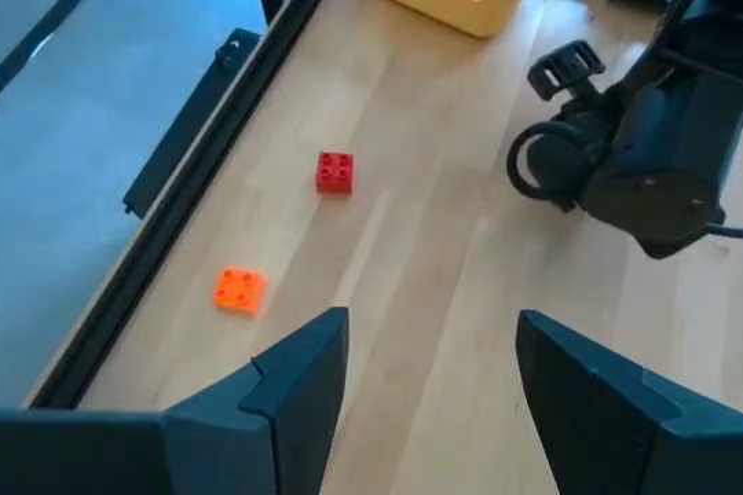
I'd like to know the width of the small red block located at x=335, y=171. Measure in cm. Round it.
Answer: 3 centimeters
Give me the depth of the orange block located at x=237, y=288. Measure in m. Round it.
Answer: 0.36 meters
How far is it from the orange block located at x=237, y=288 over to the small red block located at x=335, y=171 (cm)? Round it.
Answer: 13 centimeters
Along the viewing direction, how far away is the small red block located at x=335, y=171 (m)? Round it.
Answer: 0.41 meters
